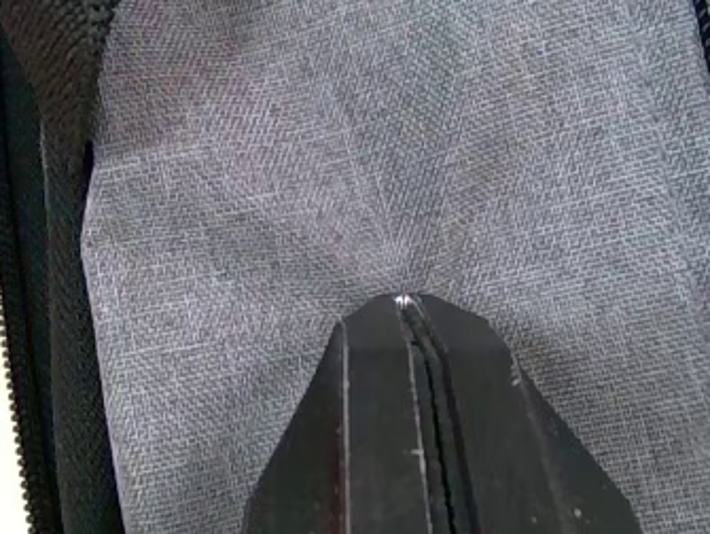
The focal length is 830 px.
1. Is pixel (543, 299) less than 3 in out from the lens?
no
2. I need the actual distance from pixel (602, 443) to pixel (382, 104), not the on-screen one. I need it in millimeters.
about 47 mm
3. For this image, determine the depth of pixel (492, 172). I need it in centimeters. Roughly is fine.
about 10 cm
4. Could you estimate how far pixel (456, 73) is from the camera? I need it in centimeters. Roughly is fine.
about 10 cm
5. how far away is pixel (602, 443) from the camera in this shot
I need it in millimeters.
about 95 mm
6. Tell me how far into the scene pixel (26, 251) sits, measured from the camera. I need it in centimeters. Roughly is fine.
about 10 cm
